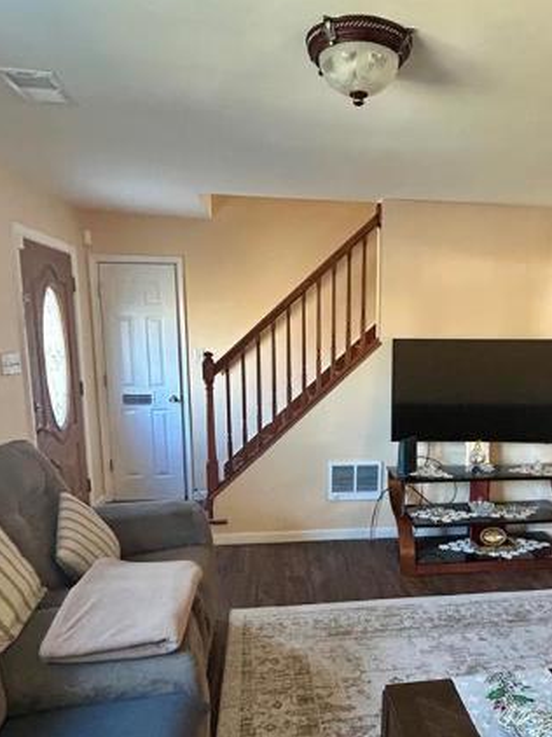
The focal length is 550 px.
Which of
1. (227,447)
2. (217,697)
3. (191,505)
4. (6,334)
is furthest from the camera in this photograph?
(227,447)

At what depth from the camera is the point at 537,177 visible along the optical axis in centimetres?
310

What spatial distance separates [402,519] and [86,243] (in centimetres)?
336

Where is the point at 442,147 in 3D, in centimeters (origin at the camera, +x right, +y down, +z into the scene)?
(81, -103, 266)

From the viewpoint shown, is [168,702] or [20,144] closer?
[168,702]

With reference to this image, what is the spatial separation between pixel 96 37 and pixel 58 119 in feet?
2.79

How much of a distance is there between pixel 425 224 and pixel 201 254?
2037 mm

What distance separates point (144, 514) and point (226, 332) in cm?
264

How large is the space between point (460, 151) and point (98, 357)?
11.2 ft

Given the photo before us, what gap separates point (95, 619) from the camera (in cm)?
170

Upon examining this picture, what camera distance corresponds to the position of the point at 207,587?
238 centimetres

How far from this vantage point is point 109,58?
2.00 metres

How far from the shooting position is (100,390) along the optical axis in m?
4.99

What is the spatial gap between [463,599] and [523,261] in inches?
96.2

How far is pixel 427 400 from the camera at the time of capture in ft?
11.7

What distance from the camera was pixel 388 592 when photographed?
3003mm

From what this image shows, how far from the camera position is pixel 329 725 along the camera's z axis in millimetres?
1945

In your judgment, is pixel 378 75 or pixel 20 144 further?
pixel 20 144

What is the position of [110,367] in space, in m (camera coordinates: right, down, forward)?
(-1.36, 0.04, 5.01)

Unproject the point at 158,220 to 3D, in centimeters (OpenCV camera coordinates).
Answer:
(-93, -119, 500)

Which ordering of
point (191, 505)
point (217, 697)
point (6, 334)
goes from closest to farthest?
1. point (217, 697)
2. point (191, 505)
3. point (6, 334)

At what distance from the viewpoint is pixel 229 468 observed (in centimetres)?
395

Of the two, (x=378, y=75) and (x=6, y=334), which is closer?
(x=378, y=75)
